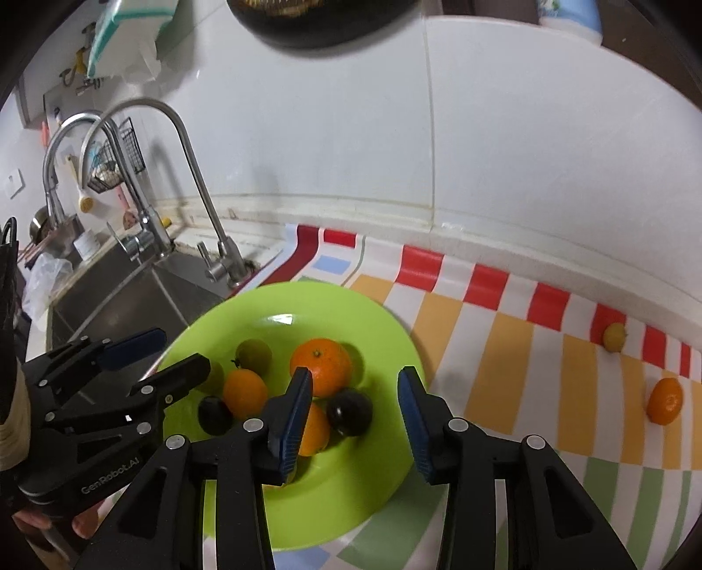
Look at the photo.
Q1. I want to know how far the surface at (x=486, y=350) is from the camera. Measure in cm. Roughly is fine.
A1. 20 centimetres.

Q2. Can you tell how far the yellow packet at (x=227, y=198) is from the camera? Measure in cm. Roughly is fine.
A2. Yellow packet not visible.

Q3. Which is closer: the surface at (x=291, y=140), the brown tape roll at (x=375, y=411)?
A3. Not in this picture.

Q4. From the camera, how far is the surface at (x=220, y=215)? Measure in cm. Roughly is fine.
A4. 41 centimetres.

